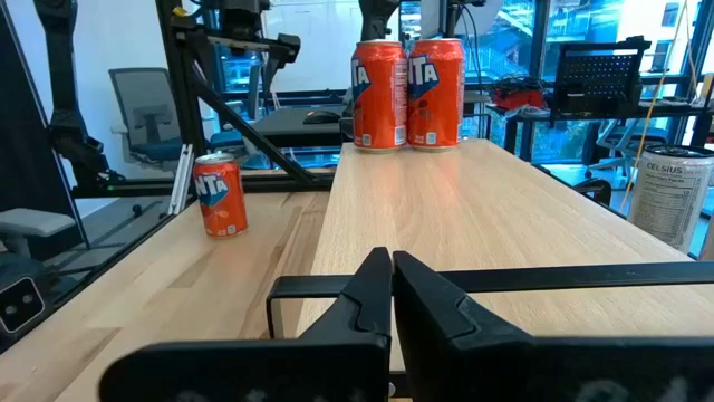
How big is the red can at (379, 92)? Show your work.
Real span ~ 11.9 cm
Opposite edges: (379, 40), (379, 150)
Span in pixels = 150 - 40 = 110 px
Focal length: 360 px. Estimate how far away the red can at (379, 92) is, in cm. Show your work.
Distance from the camera = focal length * real span / span in pixels = 360 * 11.9 / 110 = 38.9 cm
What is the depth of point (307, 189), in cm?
77.9
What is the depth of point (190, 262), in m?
0.50
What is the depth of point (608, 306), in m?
0.15
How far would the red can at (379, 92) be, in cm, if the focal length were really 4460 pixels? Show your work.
Distance from the camera = focal length * real span / span in pixels = 4460 * 11.9 / 110 = 482.5 cm
